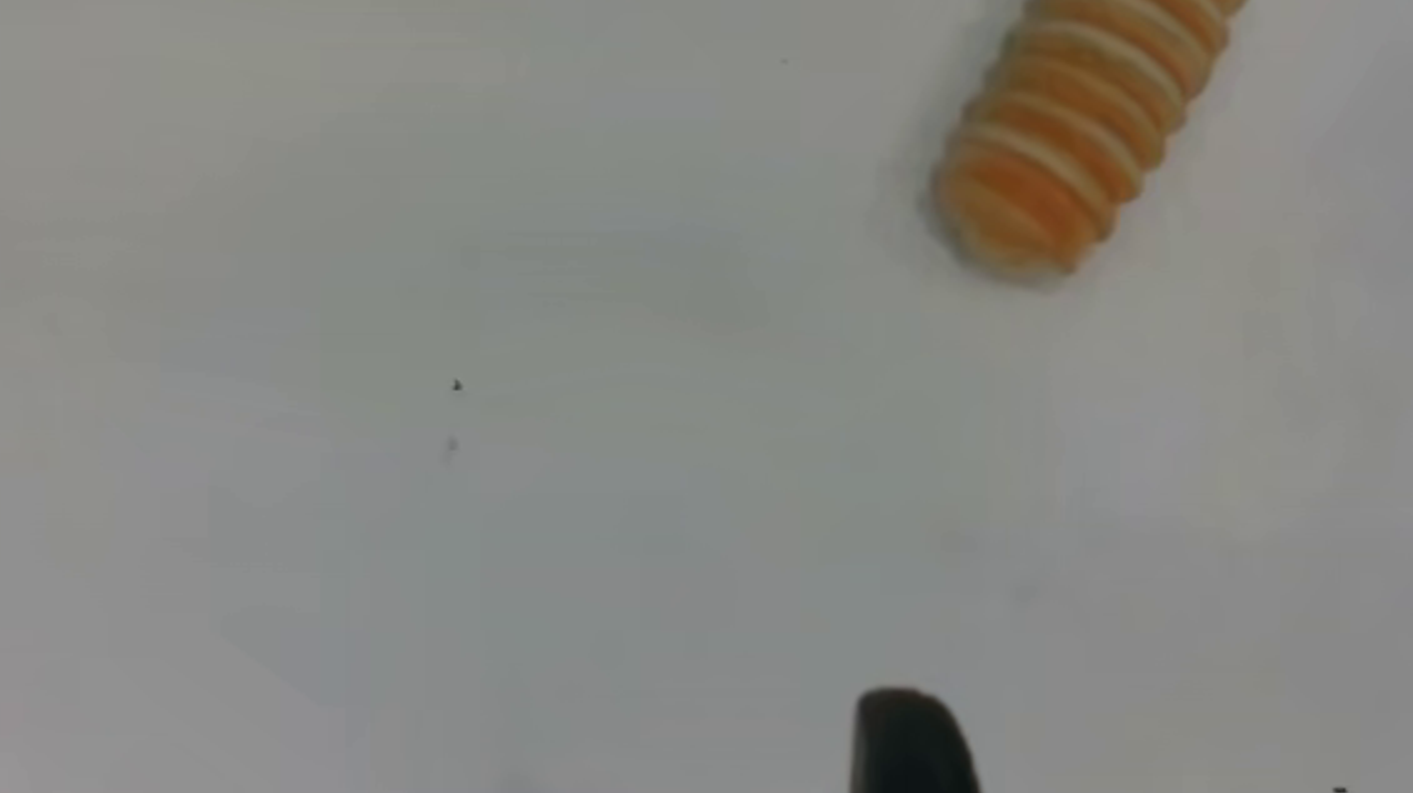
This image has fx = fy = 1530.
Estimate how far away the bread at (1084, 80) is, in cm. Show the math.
Real size: about 6.2 cm
Edges: (1008, 35), (1174, 134)
Apparent size = sqrt((1174 - 1008)^2 + (134 - 35)^2) = 193 px
Depth = focal length * real size / apparent size = 1530 * 6.2 / 193 = 49.2 cm
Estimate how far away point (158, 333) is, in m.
0.51
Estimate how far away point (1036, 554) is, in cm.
48.3
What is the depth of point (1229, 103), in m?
0.53
